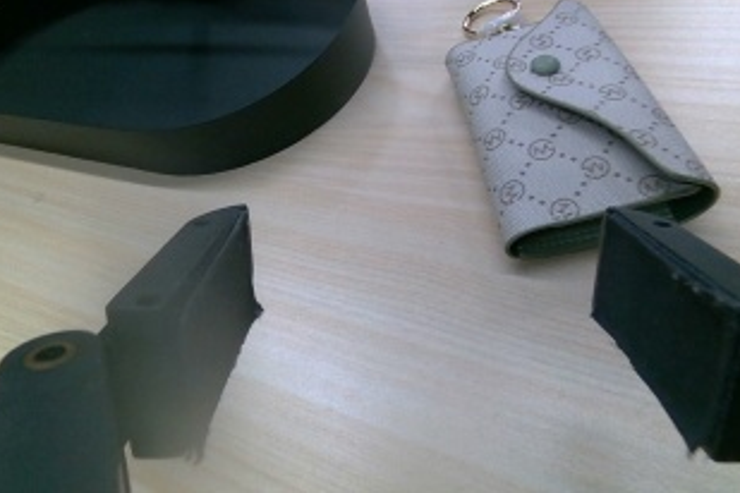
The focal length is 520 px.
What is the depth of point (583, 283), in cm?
16.4
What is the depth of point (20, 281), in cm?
22.2
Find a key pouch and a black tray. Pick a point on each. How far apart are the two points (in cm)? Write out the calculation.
Key pouch: pixel (585, 151), depth ~ 16.9 cm
Black tray: pixel (161, 58), depth ~ 30.8 cm
Offset in the image plane ~ 20.8 cm
Depth offset = 30.8 - 16.9 = 13.9 cm
Straight-line distance = sqrt(offset in the image plane**2 + depth offset**2) = sqrt(20.8**2 + 13.9**2) = 25.0 cm
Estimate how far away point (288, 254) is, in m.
0.198
